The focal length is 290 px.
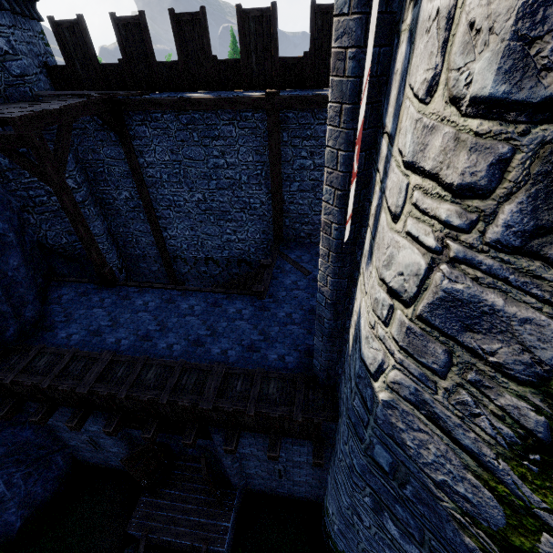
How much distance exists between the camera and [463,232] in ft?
5.87

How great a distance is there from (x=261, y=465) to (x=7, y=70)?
42.5ft

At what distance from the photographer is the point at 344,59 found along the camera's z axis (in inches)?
120

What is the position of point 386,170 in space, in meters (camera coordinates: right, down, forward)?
(1.06, -1.01, 2.79)

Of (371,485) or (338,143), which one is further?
(371,485)

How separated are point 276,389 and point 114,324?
5.19 m

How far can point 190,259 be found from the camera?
13099mm

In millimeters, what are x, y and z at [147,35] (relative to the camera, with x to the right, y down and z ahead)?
(-3952, -7350, 9114)

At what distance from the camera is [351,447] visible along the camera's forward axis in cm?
460

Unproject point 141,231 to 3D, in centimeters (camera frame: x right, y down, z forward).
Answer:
(-576, -190, 1259)

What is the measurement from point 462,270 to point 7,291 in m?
10.2

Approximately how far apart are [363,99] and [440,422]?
3.04 meters

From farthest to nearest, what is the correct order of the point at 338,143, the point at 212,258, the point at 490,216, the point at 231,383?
the point at 212,258
the point at 231,383
the point at 338,143
the point at 490,216

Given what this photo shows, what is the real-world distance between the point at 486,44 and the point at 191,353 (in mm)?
7613

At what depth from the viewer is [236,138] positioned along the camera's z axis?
31.6ft

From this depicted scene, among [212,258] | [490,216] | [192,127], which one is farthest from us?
[212,258]

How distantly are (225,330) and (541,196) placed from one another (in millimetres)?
7494

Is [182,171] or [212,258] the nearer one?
[182,171]

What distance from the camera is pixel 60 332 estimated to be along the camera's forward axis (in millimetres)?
8363

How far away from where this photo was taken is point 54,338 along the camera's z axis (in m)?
8.19

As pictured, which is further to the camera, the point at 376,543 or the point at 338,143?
the point at 376,543

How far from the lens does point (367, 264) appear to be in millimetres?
3558

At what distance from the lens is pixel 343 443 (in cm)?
495
